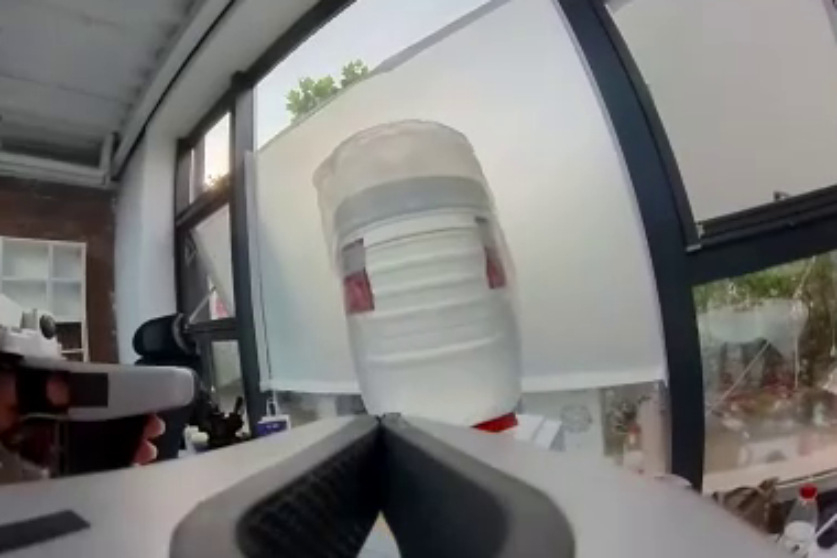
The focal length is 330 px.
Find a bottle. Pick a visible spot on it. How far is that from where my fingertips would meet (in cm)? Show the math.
Where the fingertips would meet: pixel (360, 413), depth ≈ 10.7 cm
Bottle: pixel (421, 270), depth ≈ 40.4 cm
Ahead = object depth - fingertip depth = 40.4 - 10.7 = 29.7 cm
Right of the fingertips ≈ 5.6 cm
Down from the fingertips ≈ -3.6 cm
Distance = √(ahead² + right² + down²) = √(29.7² + 5.6² + (-3.6)²) = 30.4 cm
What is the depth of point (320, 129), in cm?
142.7
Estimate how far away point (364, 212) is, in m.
0.44
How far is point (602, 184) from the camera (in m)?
0.75
